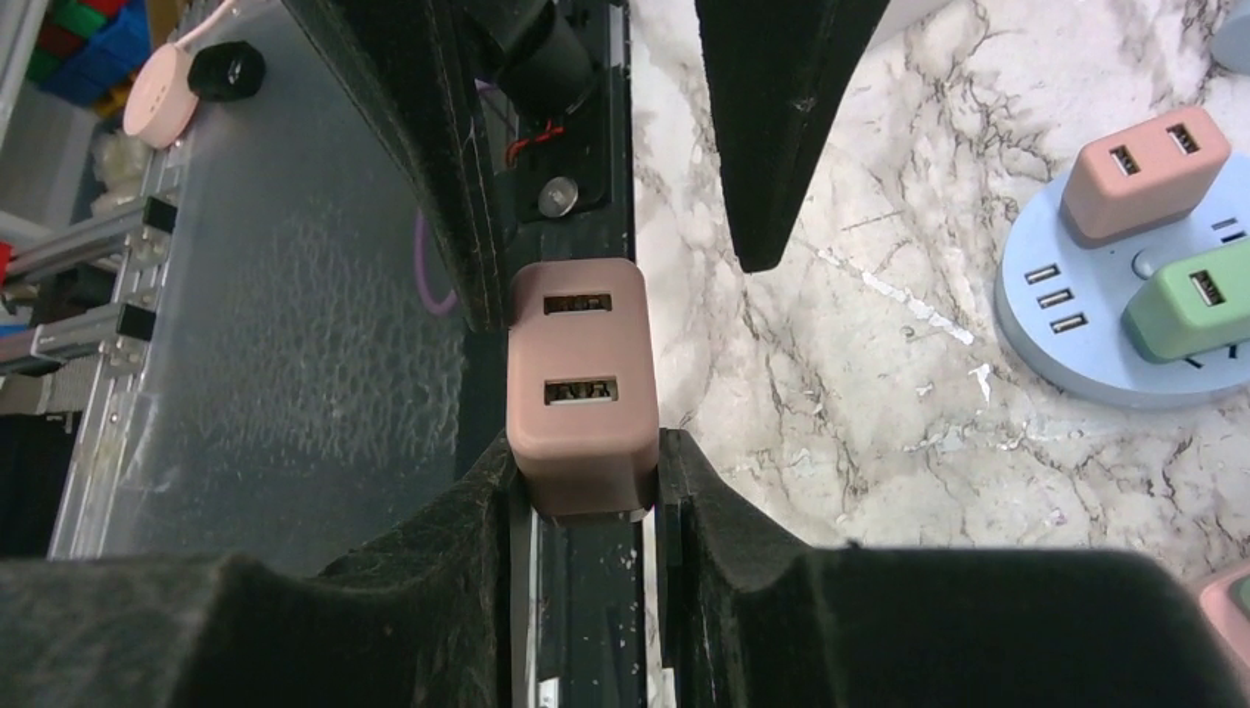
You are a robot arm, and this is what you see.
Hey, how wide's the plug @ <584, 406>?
2.5 cm
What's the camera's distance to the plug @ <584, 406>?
10.7 cm
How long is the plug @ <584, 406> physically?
4.9 cm
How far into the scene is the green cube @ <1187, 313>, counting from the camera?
20.9 cm
